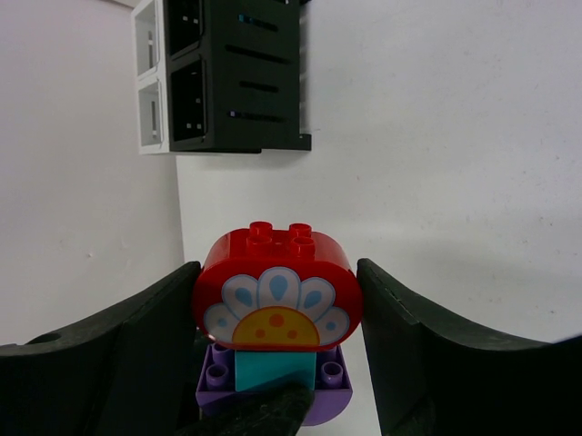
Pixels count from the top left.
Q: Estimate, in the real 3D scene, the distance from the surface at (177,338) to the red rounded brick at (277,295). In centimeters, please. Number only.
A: 3.5
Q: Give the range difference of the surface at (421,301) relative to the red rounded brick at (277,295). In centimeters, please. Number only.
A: -2.9
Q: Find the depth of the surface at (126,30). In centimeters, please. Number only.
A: 67.8
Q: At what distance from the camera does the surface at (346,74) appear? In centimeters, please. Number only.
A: 37.5
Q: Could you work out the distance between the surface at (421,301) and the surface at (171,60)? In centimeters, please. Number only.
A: 39.4
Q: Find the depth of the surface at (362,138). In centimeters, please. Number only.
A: 36.9
